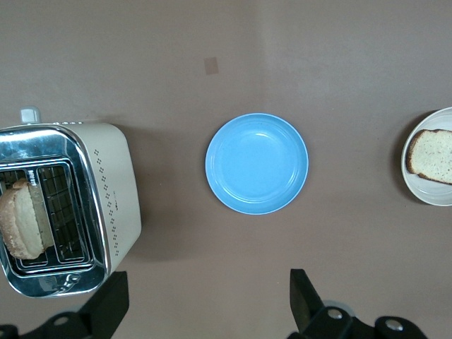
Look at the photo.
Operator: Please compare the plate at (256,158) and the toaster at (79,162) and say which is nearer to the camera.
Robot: The toaster.
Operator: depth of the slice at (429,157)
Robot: 21.1 in.
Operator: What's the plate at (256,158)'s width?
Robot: 7.9 in.
